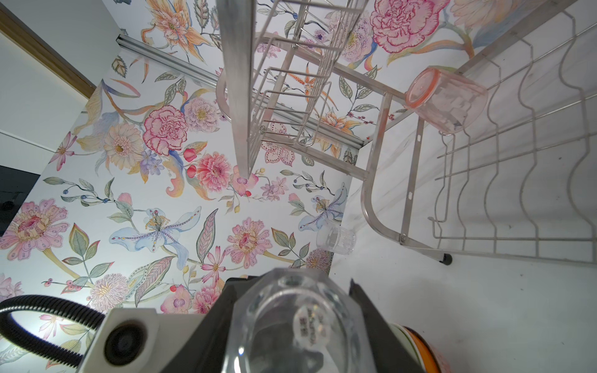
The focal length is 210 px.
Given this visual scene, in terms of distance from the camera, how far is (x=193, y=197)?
0.708 meters

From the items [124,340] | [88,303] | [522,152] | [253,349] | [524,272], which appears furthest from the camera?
[88,303]

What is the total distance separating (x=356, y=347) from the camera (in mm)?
66

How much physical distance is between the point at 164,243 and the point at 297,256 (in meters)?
0.435

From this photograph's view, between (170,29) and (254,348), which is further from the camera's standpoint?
(170,29)

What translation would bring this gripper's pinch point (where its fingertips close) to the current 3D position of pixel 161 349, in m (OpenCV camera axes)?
(-0.088, 0.062, 0.051)

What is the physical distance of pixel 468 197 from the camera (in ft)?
1.039

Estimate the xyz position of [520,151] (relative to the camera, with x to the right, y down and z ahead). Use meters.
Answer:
(0.297, -0.030, 0.269)

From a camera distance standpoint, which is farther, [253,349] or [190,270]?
[190,270]

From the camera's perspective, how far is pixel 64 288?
0.596 m

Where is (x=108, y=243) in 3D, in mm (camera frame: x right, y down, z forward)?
(-555, 191, 636)

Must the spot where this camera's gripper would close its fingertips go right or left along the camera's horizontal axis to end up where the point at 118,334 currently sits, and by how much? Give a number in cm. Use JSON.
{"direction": "left", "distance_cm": 10.9}

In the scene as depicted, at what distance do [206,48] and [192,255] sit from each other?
623 mm

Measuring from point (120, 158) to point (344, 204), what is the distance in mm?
791

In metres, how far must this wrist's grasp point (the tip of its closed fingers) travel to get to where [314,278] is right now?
0.022

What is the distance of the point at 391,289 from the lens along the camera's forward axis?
0.402 metres

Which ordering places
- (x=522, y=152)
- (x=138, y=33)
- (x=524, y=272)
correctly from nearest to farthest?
(x=524, y=272), (x=522, y=152), (x=138, y=33)

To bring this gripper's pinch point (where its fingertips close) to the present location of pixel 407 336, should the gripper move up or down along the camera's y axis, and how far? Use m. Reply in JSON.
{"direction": "down", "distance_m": 0.125}

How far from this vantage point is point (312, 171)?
80.7 centimetres

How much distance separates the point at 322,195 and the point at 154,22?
758 millimetres

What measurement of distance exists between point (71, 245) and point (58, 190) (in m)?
0.164

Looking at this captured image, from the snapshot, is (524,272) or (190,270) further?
(190,270)

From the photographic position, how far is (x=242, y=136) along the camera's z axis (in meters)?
0.154

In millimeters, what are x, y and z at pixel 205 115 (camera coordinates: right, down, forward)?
(-313, -209, 766)

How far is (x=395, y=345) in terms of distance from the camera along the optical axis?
6.1 cm

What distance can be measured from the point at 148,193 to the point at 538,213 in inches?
34.09

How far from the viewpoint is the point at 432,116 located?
307 mm
